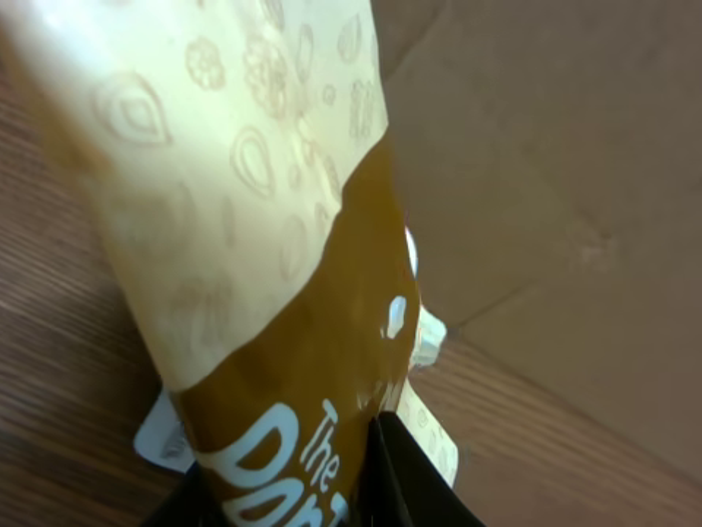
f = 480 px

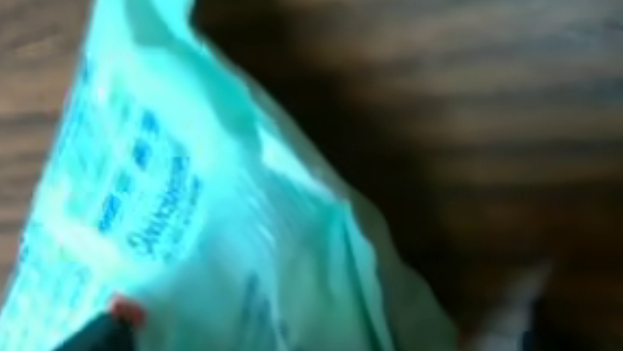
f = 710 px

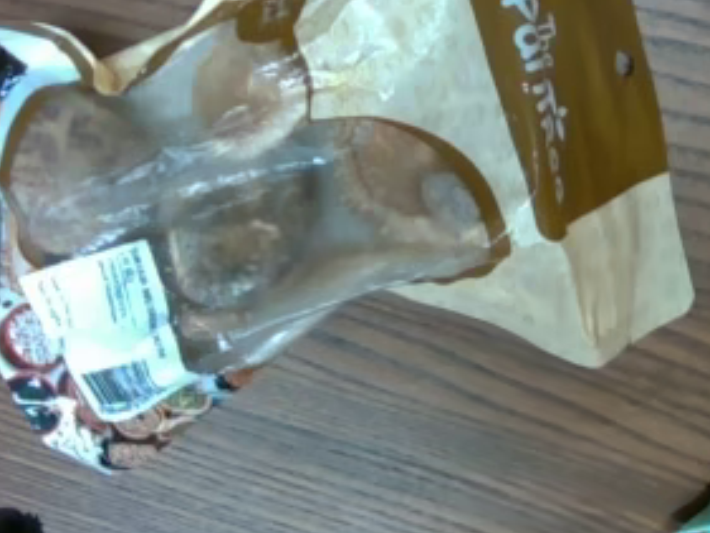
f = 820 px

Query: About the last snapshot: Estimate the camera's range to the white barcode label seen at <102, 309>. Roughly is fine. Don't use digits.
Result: Twenty-three centimetres.
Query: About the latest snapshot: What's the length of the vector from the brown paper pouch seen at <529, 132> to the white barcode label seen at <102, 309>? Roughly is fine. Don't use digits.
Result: Twelve centimetres.
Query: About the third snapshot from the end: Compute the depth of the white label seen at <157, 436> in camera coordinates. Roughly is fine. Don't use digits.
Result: Nineteen centimetres.
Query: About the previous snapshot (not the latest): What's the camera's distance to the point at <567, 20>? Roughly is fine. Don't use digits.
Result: Eight centimetres.
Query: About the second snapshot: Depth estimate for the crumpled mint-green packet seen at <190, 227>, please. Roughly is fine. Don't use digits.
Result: Nine centimetres.
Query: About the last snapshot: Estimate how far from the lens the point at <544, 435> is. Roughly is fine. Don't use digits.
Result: Twenty-six centimetres.
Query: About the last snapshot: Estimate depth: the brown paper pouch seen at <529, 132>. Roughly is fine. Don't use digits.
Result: Twenty centimetres.
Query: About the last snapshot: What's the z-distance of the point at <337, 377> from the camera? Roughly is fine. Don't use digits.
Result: Twenty-six centimetres.
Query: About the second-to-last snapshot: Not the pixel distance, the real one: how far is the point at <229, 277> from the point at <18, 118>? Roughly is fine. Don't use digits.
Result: Seven centimetres.
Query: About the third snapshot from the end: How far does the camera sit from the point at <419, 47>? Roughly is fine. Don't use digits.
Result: Twenty-one centimetres.
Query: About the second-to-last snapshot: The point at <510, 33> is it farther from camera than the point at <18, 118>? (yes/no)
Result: No.
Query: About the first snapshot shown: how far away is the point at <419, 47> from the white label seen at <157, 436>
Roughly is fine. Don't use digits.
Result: Twenty centimetres.
